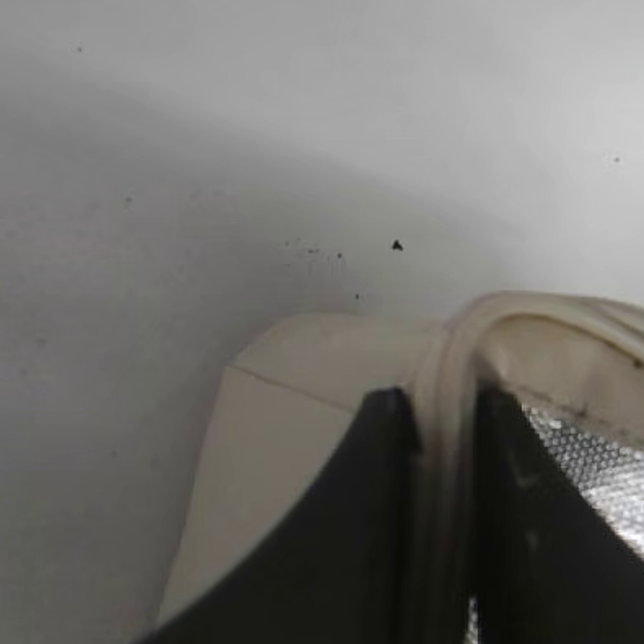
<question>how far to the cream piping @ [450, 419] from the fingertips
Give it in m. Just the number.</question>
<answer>0.016</answer>
